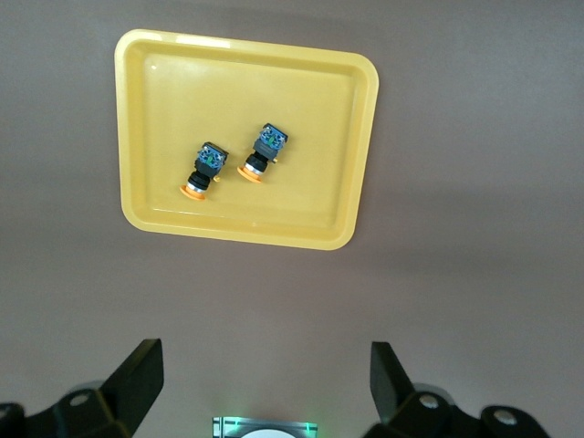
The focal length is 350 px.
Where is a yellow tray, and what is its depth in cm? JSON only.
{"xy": [192, 90], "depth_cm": 47.6}
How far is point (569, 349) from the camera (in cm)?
59.4
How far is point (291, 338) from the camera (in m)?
0.597
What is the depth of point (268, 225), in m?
0.527
